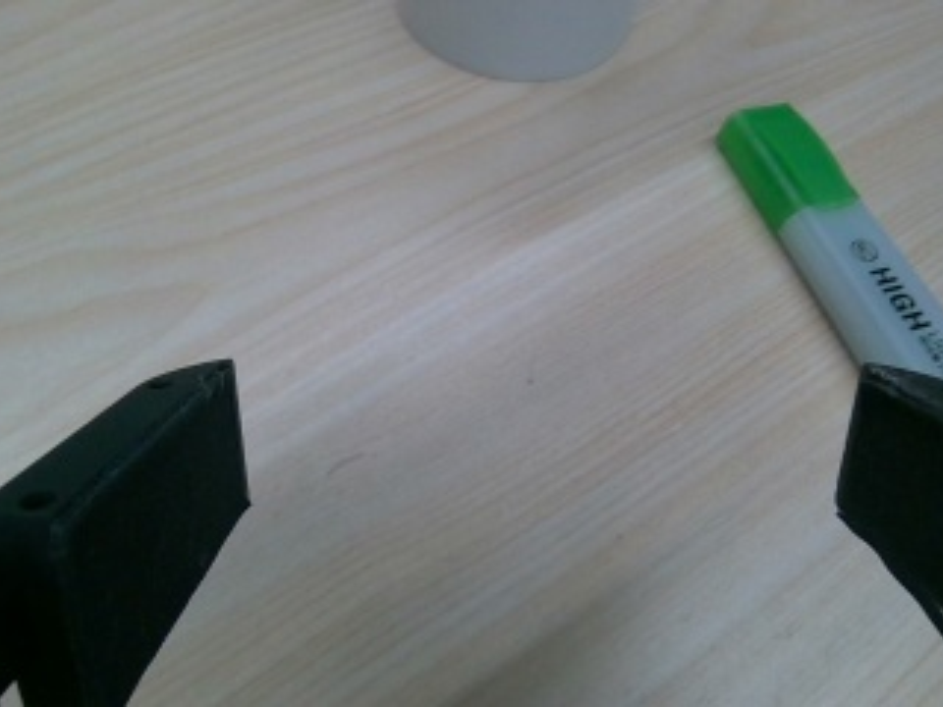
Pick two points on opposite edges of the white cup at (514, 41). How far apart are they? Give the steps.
Actual size ~ 6.7 cm
Opposite edges: (419, 41), (620, 41)
Size in pixels = 620 - 419 = 201 px
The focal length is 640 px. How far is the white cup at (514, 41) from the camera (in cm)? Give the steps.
Distance = focal length * actual size / size in pixels = 640 * 6.7 / 201 = 21.3 cm
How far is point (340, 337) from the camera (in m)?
0.16
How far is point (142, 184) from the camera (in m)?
0.18
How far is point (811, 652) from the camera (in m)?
0.13
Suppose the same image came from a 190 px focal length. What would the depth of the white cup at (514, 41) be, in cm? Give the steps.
Distance = focal length * actual size / size in pixels = 190 * 6.7 / 201 = 6.3 cm
